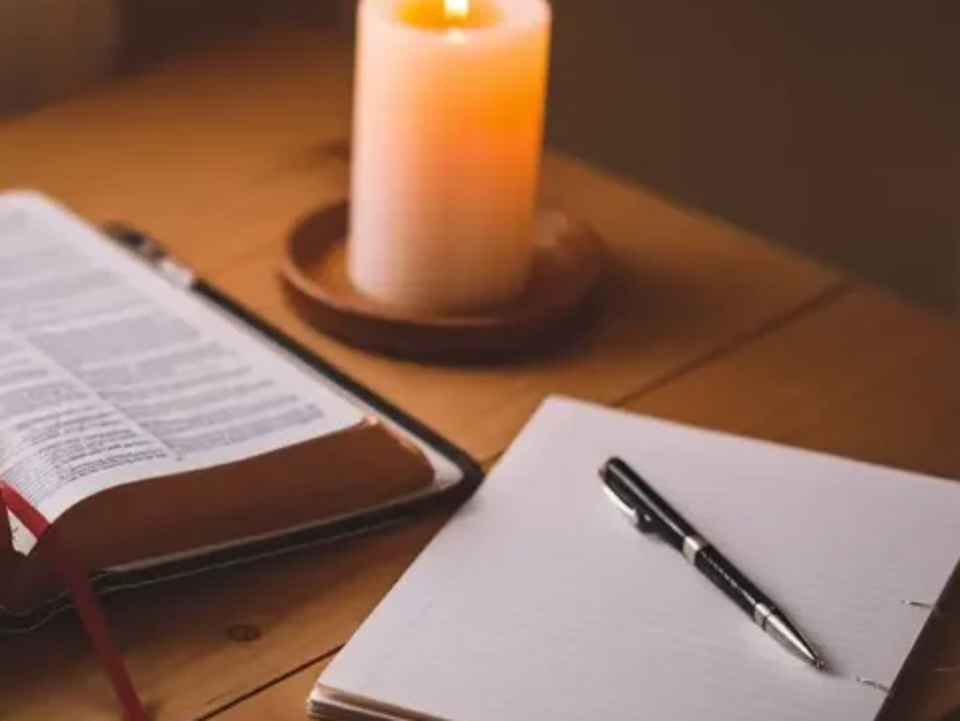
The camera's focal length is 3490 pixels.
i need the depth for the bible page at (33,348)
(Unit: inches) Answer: 43.8 inches
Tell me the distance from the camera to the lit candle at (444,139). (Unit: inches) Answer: 45.0 inches
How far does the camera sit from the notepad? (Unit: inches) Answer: 40.0 inches
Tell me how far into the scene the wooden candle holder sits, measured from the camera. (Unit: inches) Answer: 45.5 inches
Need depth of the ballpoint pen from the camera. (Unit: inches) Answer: 40.7 inches
